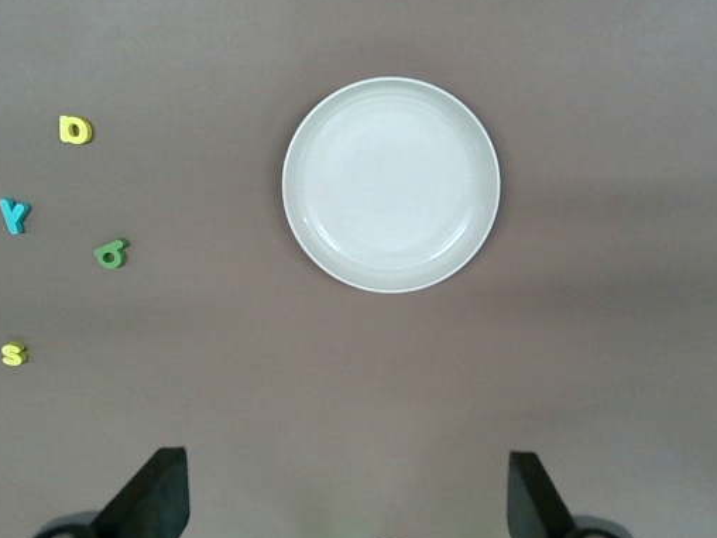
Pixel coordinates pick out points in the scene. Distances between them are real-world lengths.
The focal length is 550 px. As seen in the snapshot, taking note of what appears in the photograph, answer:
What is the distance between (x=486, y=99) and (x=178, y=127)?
0.932 ft

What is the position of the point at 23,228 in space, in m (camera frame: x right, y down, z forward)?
(-0.329, -0.040, 0.553)

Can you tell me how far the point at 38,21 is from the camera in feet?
1.604

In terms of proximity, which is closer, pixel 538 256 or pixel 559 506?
pixel 559 506

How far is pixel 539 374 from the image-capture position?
575mm

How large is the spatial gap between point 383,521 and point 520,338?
0.928 ft

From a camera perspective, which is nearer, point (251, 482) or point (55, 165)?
point (55, 165)

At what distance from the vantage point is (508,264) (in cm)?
53.7

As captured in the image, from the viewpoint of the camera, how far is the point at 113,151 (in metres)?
0.523

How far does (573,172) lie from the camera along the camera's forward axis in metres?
0.504

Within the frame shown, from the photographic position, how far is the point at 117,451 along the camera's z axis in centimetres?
63.7

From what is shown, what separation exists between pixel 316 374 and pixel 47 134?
0.350 m

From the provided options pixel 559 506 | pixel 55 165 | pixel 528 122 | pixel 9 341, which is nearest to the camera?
pixel 559 506

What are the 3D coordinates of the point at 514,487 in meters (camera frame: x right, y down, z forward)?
(0.039, 0.055, 0.136)

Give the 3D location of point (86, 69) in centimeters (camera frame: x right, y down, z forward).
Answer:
(-24.3, -17.9, 50.0)

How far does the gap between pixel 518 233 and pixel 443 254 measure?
3.01 inches

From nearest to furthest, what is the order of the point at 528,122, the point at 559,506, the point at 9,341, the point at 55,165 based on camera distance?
the point at 559,506 < the point at 528,122 < the point at 55,165 < the point at 9,341

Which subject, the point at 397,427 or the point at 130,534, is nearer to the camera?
the point at 130,534

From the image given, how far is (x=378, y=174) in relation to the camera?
1.679 ft

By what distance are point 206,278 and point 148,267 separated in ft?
0.192

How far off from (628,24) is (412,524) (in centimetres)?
57.9

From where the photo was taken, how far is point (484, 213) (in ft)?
1.650

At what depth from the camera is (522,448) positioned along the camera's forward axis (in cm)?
60.7
